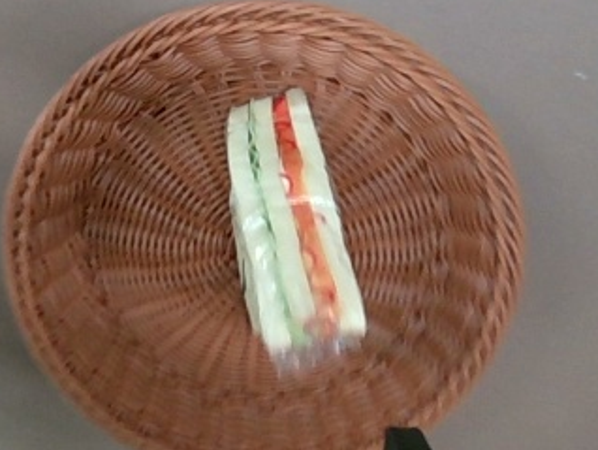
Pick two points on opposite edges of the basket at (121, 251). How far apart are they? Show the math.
Actual span ≈ 28.8 cm
Edge pixels: (6, 241), (521, 241)
Span in the image = 521 − 6 = 515 px
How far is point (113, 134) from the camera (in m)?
0.433
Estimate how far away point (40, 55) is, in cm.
43.7
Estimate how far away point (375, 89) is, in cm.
40.5
